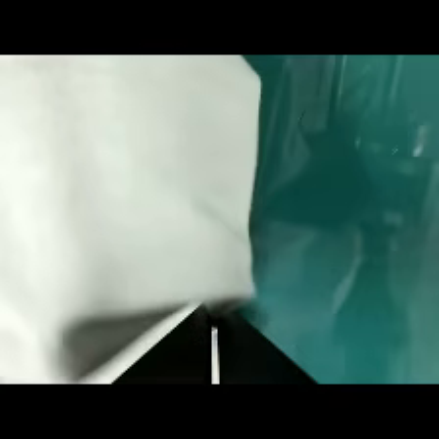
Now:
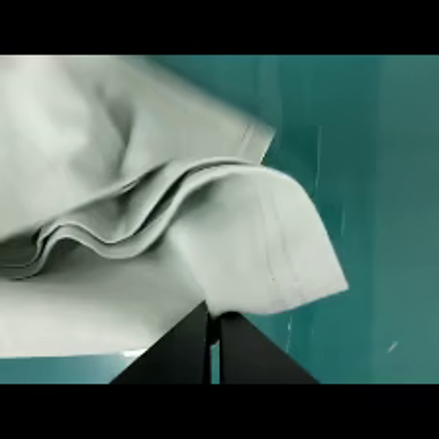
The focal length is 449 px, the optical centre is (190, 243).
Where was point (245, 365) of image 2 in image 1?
on the gripper
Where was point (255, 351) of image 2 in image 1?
on the gripper
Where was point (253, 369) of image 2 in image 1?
on the gripper
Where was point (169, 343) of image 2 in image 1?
on the gripper
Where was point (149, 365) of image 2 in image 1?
on the gripper
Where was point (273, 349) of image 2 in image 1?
on the gripper
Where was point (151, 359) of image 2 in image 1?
on the gripper
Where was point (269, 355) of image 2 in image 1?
on the gripper
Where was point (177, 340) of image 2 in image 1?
on the gripper
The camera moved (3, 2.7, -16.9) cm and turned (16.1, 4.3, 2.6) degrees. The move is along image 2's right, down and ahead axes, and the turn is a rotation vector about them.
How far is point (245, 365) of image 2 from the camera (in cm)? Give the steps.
In image 1: it moves with the camera, so can't triangulate
Depth ≈ 11.4 cm
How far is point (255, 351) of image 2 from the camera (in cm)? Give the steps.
In image 1: it moves with the camera, so can't triangulate
Depth ≈ 12.2 cm
